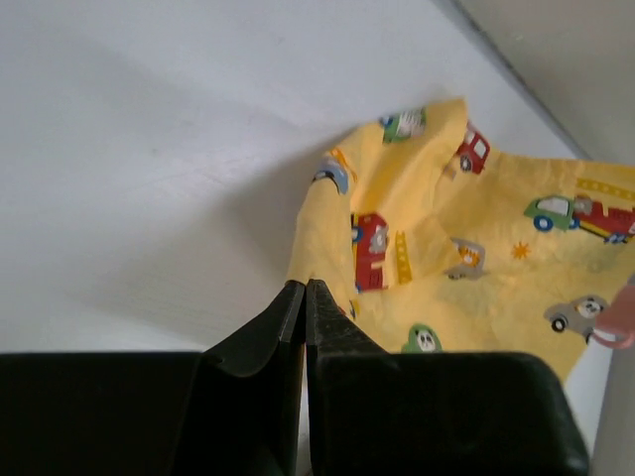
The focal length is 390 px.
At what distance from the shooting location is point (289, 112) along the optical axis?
0.338 metres

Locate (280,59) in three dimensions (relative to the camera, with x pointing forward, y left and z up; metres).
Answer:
(0.332, 0.034, 0.158)

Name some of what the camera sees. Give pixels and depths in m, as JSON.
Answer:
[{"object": "cloth", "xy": [476, 248], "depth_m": 0.414}]

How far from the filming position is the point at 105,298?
266 mm

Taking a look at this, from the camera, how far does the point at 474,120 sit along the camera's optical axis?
18.74 inches

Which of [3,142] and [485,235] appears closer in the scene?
[3,142]

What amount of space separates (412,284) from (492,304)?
9.9cm

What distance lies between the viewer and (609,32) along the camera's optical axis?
0.443 m

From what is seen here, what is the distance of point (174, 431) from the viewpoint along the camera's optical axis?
0.098ft

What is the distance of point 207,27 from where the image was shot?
298 millimetres

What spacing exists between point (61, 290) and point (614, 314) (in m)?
0.687

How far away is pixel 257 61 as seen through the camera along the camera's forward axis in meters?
0.321

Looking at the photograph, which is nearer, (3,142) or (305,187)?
(3,142)

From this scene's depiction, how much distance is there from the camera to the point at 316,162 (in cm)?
35.5

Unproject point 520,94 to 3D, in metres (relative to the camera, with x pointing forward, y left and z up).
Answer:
(0.529, -0.275, 0.205)

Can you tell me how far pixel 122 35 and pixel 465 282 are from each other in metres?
0.386

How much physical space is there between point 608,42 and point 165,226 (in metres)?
0.535
